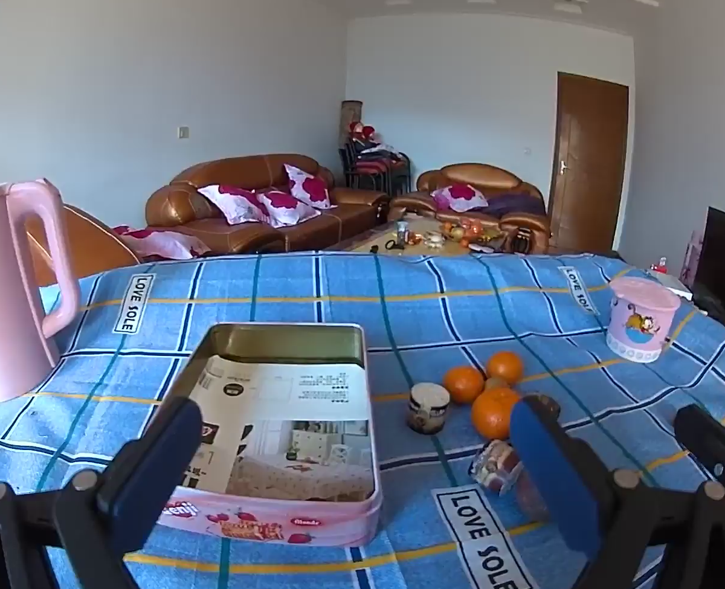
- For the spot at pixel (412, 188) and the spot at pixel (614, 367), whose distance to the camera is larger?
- The spot at pixel (412, 188).
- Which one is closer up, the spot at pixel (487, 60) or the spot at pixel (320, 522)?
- The spot at pixel (320, 522).
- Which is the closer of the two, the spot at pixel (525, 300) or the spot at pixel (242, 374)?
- The spot at pixel (242, 374).
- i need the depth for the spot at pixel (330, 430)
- 27.9 cm.
